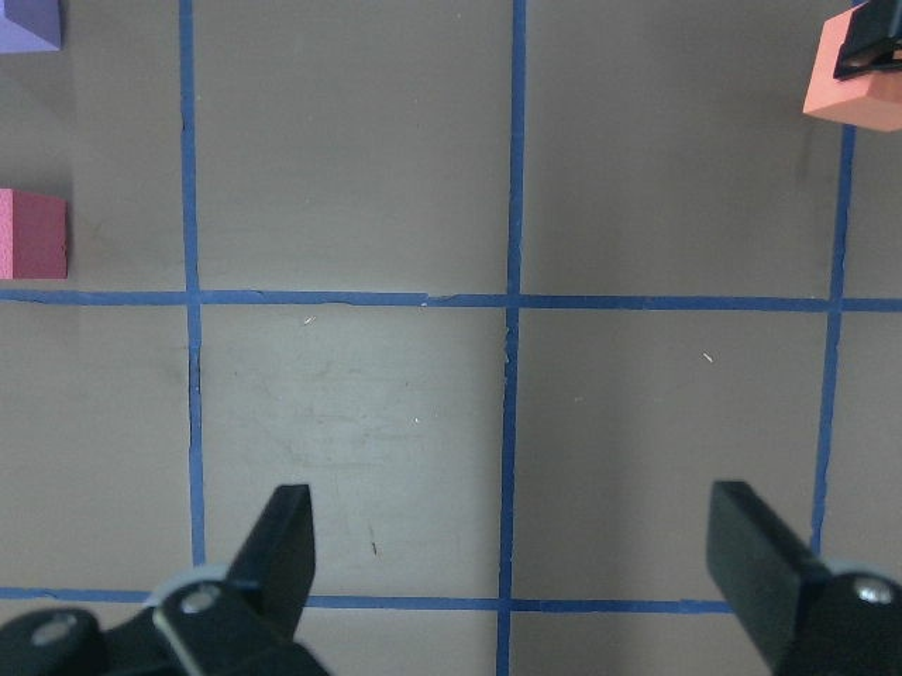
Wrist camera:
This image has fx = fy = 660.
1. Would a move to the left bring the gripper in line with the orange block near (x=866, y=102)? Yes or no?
no
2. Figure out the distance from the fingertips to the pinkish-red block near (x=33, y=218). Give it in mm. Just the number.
445
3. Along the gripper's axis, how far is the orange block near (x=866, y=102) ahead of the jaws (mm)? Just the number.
255
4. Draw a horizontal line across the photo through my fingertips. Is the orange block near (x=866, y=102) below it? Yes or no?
no
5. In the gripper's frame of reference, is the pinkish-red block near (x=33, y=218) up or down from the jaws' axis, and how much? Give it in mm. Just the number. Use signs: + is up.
57
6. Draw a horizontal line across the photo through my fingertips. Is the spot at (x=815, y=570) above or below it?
below
